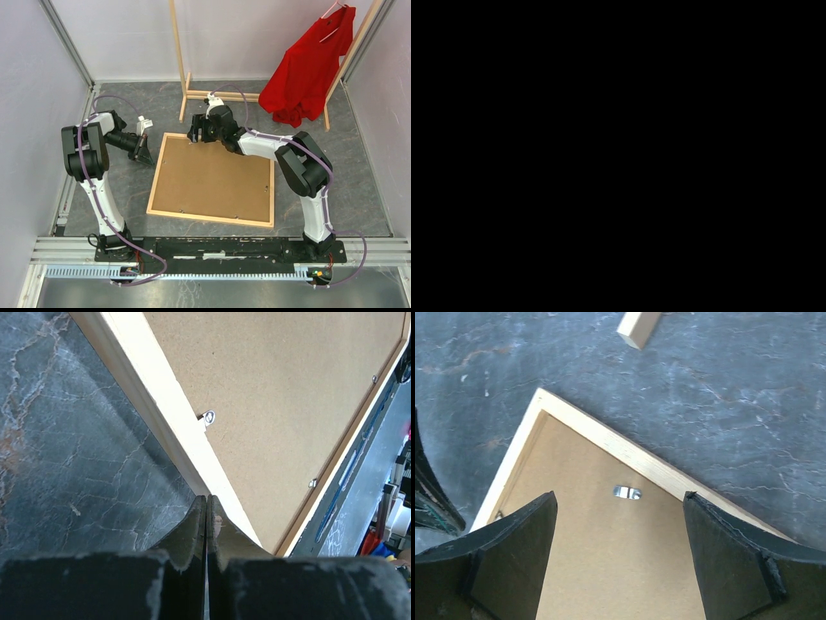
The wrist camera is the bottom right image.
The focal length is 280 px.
depth to the far-corner clip @ (626, 492) - 21.2 centimeters.
depth of the point at (535, 386) - 26.8 centimeters.
depth reading for the point at (634, 486) - 21.2 centimeters.
farther item, the point at (692, 493) vs the point at (612, 372) - The point at (612, 372).
how much farther the point at (525, 492) is than the point at (684, 440) - 5.0 centimeters.
distance camera to the point at (567, 370) - 25.2 centimeters.
point-to-point distance the far-corner clip @ (626, 492)–the point at (684, 440) - 5.8 centimeters.
